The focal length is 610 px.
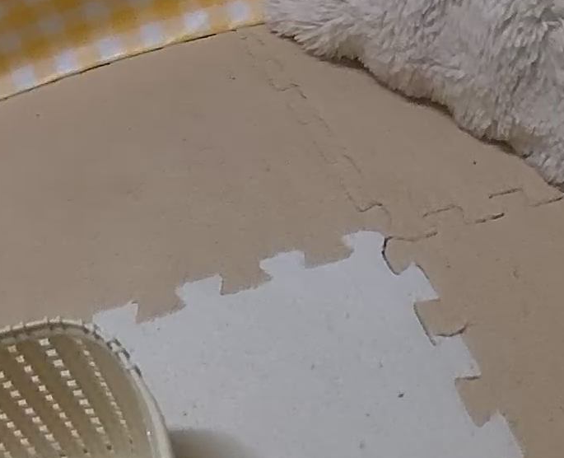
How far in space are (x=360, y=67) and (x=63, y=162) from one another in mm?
234

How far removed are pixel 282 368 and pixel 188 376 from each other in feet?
0.152

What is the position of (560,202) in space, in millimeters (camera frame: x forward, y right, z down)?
(359, 174, -25)

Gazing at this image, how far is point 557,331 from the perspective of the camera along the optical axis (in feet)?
0.968

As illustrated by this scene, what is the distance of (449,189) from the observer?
1.211ft

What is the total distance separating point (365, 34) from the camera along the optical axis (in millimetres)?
417

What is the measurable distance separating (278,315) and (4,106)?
1.110ft

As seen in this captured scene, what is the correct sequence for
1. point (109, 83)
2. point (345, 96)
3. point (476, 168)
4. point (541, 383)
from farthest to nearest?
point (109, 83) > point (345, 96) > point (476, 168) > point (541, 383)

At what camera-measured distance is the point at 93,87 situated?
492 mm

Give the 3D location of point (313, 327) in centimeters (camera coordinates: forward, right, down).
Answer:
(30.5, 1.6, 4.9)

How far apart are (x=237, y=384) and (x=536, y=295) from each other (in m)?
0.168

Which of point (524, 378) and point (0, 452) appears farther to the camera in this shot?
point (524, 378)

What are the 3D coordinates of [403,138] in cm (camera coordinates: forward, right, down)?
(40.5, 8.2, -6.2)

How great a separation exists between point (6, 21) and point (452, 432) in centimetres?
44.7

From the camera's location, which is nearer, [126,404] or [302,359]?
[126,404]

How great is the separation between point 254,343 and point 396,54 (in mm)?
226

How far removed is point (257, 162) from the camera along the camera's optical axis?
0.398 meters

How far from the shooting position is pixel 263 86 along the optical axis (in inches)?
18.20

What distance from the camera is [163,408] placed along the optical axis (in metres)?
0.278

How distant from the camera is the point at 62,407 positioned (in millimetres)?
227

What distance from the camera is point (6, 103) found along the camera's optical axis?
1.632 ft

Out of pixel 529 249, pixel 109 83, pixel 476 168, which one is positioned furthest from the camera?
pixel 109 83

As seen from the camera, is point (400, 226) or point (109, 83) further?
point (109, 83)
